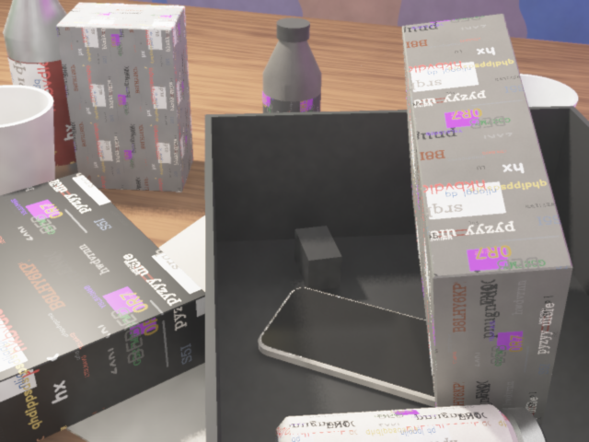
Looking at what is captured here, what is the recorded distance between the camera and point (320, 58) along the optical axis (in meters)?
1.048

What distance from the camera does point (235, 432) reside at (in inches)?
18.56

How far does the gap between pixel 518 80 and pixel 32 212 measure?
14.53 inches

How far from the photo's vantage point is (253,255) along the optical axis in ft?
2.081

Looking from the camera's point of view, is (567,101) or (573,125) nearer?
(573,125)

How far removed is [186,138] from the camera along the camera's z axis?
0.739 m

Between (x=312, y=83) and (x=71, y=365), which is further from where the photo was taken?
(x=312, y=83)

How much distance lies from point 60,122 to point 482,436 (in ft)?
1.645

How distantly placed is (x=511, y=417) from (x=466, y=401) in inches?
1.70

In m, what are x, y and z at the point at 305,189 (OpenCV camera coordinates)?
(0.009, -0.026, 0.631)

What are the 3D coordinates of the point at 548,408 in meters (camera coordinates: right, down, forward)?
(0.166, 0.122, 0.494)

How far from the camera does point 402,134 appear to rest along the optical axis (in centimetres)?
61.3

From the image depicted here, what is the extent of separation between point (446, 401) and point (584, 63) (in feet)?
2.485

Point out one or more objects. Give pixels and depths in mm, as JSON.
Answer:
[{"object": "phone", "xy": [352, 343], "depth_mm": 532}, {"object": "box", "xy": [482, 218], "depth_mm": 370}, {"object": "block", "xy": [317, 258], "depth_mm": 581}]

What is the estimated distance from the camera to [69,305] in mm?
487

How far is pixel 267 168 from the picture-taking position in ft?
2.025

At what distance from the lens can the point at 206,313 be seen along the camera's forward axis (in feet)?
1.265

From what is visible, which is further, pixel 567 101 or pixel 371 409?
pixel 567 101
